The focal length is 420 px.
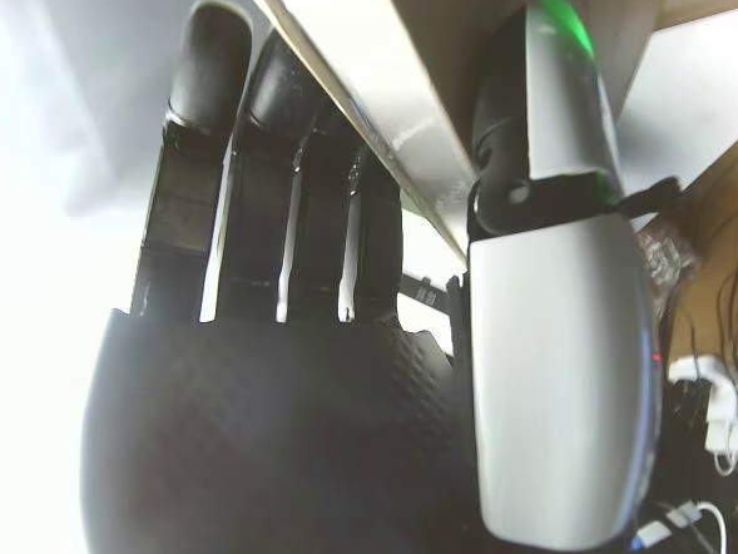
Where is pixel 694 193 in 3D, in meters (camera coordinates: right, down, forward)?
(0.772, -0.199, 0.959)

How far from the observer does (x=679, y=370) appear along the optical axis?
0.779 m

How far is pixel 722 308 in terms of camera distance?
750mm

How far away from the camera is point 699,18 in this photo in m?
0.319

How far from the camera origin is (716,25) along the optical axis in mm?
322

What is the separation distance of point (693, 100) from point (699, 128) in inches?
1.29

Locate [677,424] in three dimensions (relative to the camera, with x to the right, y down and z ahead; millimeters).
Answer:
(661, 314, 837)

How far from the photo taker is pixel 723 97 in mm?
364

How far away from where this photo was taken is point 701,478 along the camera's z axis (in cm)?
83.3

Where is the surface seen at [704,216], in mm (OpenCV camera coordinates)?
(753, -138, 903)

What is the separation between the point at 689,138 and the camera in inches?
15.96

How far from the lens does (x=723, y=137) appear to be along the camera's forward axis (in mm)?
390

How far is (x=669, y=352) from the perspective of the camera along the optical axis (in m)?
0.844
